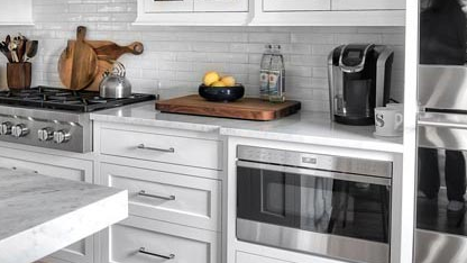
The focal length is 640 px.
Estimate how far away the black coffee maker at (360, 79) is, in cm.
273.6
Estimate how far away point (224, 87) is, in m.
3.12
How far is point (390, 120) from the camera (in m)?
2.51
